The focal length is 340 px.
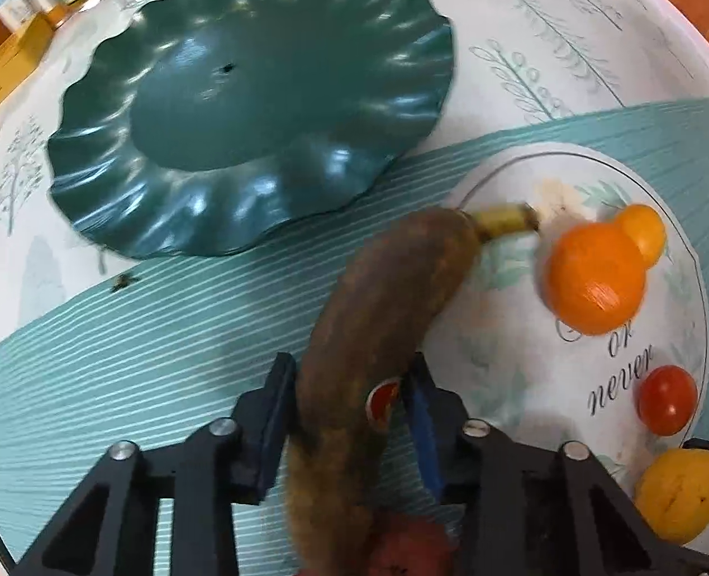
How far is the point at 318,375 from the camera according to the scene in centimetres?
9.9

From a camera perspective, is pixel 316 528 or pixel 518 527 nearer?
pixel 518 527

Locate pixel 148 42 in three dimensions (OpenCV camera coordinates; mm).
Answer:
(-145, -173, 164)

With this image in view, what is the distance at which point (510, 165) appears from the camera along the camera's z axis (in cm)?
14.6

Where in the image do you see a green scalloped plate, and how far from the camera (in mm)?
[256,104], 149 mm

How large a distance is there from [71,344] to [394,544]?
0.176 meters

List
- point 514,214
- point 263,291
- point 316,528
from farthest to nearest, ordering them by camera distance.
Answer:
point 263,291 > point 514,214 > point 316,528

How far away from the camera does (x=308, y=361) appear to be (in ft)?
0.339

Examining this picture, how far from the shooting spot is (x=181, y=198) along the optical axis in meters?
0.133

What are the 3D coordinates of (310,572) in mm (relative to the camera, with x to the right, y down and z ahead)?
(-14, 99, 88)

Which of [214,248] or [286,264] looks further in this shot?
[286,264]

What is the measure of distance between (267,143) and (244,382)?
105mm

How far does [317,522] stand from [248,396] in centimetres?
4.7

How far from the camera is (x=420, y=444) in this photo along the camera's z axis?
8.6cm

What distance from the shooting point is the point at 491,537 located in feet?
0.155

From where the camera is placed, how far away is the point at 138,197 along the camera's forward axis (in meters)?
0.132

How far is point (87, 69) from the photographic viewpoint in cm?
14.8

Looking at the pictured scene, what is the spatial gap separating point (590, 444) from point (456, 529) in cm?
7.1

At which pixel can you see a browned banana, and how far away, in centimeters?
[379, 312], 10.0 centimeters
